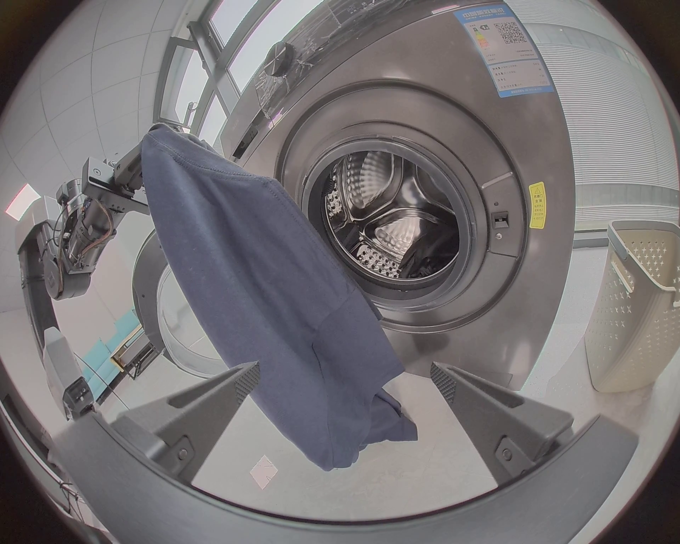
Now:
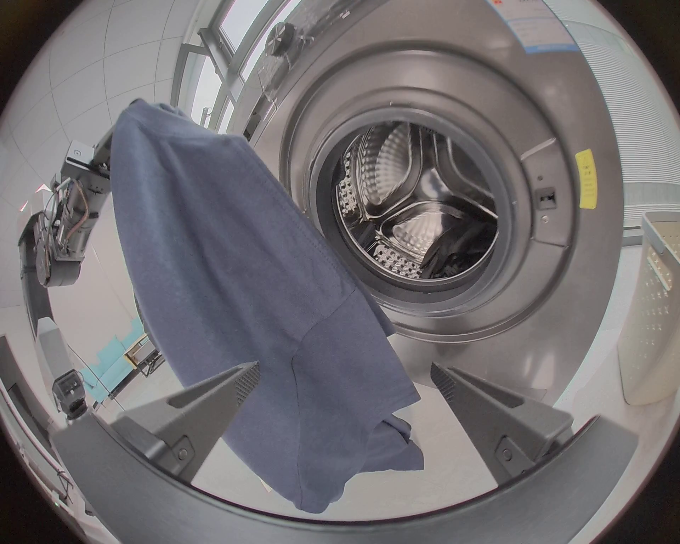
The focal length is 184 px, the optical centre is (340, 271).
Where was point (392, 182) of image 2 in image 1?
[376, 188]
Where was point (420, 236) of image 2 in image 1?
[400, 237]
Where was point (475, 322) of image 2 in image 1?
[444, 316]
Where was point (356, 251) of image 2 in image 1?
[342, 253]
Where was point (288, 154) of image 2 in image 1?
[283, 168]
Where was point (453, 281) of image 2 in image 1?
[427, 280]
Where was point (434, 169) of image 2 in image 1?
[413, 178]
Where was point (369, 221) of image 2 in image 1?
[354, 224]
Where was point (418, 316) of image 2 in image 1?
[397, 311]
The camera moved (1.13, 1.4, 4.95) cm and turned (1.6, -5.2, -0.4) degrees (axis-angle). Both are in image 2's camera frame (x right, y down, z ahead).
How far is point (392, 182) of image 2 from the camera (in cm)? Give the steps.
Match in image 1: (376, 188)
Lens distortion: too large to triangulate
Estimated depth: about 48.8 cm
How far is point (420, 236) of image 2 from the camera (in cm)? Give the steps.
Match in image 1: (400, 237)
Lens distortion: small
Corrected for the turn = (400, 237) rotated by (-1.6, 5.2, 0.4) degrees = (419, 242)
Disparity in y = 242 - 236 = 6 px, too small to triangulate
Estimated depth: about 52.3 cm
